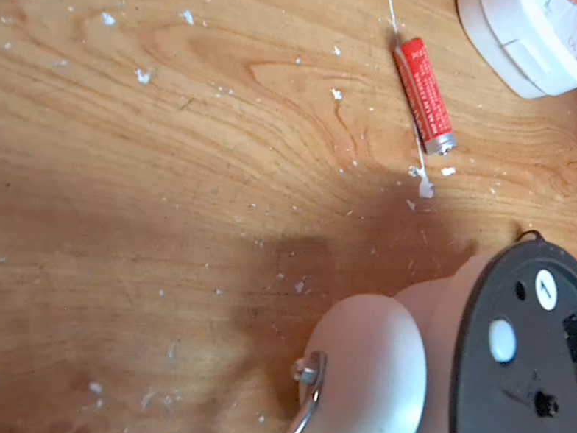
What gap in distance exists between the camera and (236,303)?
157 millimetres

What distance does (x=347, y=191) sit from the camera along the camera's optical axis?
19.5 cm

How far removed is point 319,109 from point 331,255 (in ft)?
0.177

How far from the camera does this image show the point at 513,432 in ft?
0.452

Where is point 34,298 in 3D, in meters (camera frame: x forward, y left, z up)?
(0.125, 0.063, -0.019)

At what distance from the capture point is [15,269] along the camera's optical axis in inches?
4.88

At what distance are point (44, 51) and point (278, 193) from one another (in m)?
0.080

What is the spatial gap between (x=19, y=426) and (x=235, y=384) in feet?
0.190

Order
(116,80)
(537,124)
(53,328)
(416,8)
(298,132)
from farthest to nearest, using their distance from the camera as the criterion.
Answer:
(537,124) → (416,8) → (298,132) → (116,80) → (53,328)

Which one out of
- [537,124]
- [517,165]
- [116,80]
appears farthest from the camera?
[537,124]

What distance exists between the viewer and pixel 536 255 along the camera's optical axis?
165 millimetres

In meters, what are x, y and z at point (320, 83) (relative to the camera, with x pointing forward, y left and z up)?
(0.198, -0.013, 0.049)

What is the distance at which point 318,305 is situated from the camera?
0.175 metres

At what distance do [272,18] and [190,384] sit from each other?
0.127m

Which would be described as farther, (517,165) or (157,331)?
(517,165)

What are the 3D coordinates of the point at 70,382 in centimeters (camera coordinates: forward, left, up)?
(12.5, 5.5, -3.9)

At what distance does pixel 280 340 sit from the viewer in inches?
6.43

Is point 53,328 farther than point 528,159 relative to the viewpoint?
No

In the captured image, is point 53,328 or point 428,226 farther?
point 428,226

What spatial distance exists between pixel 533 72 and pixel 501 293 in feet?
0.537

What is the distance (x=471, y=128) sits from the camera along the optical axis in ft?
0.839

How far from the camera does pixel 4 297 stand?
12.1 centimetres
